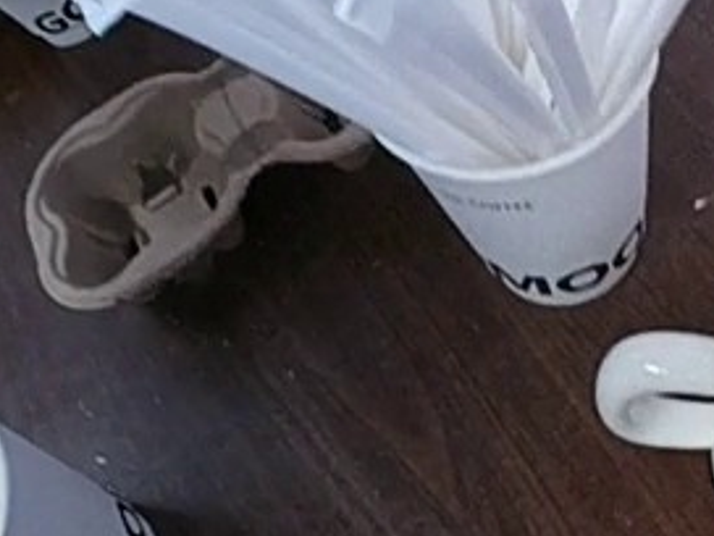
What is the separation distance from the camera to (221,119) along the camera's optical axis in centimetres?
36.7

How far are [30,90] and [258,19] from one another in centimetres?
35.6

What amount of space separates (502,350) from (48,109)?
0.306 m

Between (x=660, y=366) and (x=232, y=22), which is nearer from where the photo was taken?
(x=232, y=22)

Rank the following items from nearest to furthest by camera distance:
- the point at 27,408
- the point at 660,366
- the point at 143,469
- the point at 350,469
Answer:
the point at 660,366 < the point at 350,469 < the point at 143,469 < the point at 27,408

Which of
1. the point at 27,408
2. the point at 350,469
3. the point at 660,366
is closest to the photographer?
the point at 660,366

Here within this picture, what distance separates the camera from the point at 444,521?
30.5cm

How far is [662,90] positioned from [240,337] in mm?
205

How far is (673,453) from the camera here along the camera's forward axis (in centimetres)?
28.8

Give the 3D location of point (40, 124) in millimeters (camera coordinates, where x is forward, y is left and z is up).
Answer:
(483, 178, 85)

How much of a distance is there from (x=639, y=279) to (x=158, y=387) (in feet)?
0.663

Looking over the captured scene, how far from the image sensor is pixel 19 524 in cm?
24.3

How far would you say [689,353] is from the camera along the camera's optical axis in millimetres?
228

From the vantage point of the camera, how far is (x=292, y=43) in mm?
201

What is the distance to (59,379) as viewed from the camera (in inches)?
15.52

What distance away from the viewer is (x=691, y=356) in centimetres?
22.7

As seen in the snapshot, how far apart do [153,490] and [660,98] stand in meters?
0.263

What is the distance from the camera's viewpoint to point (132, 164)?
16.05 inches

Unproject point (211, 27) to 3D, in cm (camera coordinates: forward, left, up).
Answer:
(18.2, 2.9, 5.1)

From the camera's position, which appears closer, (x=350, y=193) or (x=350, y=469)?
(x=350, y=469)

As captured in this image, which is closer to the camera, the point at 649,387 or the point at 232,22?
the point at 232,22

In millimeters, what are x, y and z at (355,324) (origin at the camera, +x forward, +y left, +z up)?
(353, 1, -22)

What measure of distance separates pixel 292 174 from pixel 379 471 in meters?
0.144
